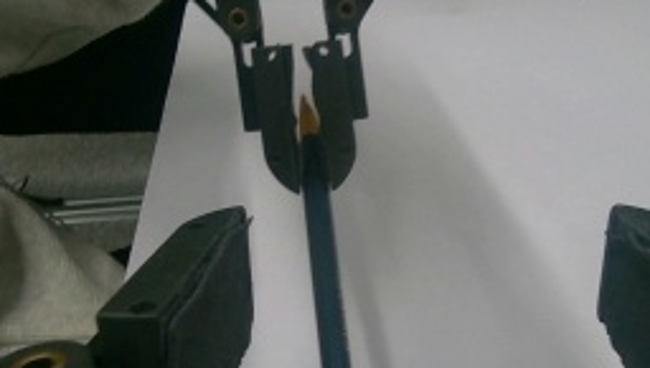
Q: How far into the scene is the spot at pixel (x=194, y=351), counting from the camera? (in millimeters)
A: Approx. 73 millimeters
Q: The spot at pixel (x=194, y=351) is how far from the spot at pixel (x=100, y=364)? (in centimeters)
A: Approx. 1.1 centimeters
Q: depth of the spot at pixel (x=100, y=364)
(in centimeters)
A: Approx. 6.8 centimeters
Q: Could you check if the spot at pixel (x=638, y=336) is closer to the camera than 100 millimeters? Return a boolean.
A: True
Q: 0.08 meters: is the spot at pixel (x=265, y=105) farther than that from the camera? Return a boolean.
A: True
